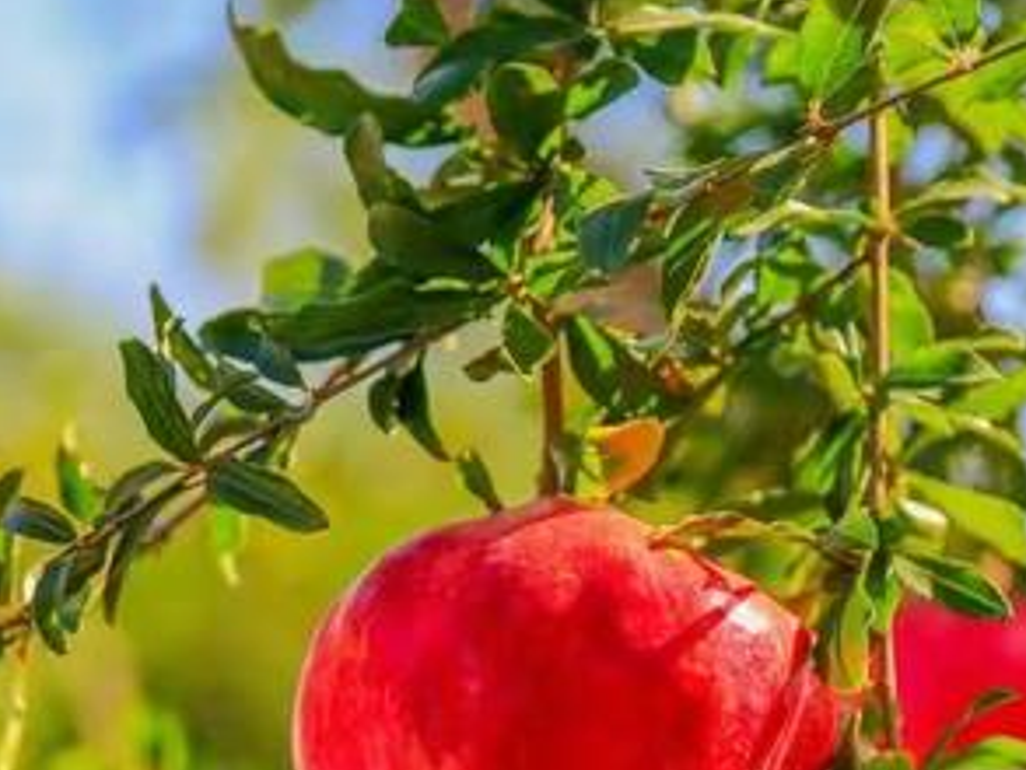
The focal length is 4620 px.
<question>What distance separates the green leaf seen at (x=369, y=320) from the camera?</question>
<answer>0.824 meters.</answer>
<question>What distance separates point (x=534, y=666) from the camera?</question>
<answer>0.794 meters.</answer>
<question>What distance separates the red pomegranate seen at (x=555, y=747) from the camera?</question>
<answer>0.791 meters.</answer>
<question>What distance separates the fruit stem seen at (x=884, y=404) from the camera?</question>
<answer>0.878 meters.</answer>
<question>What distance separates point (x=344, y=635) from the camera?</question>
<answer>0.817 meters.</answer>
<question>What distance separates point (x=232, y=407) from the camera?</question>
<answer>0.857 meters.</answer>
